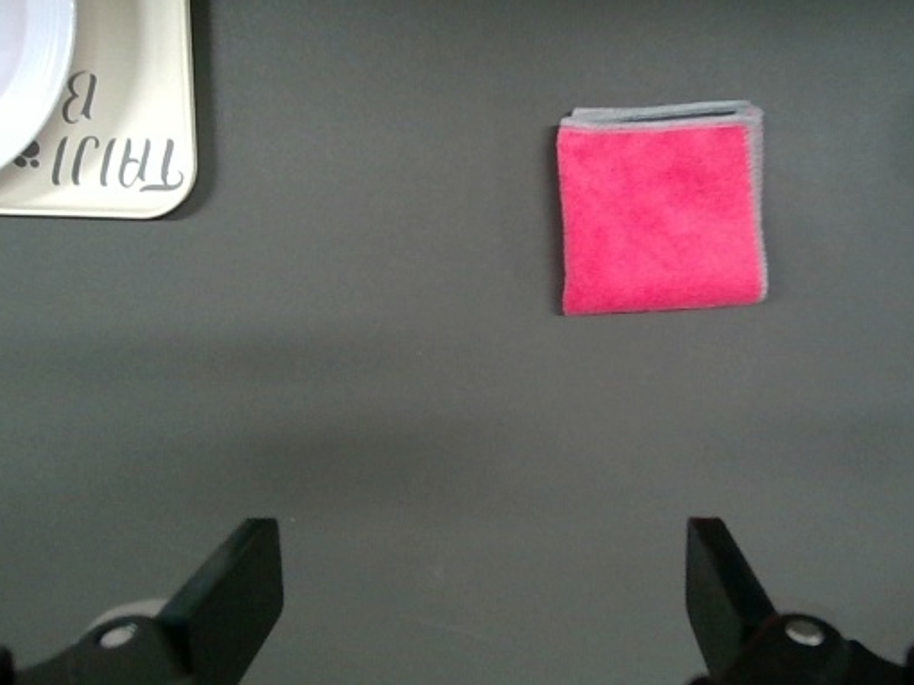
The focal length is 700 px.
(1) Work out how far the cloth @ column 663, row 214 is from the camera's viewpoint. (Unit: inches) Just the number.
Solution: 16.1
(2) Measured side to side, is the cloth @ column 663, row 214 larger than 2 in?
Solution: yep
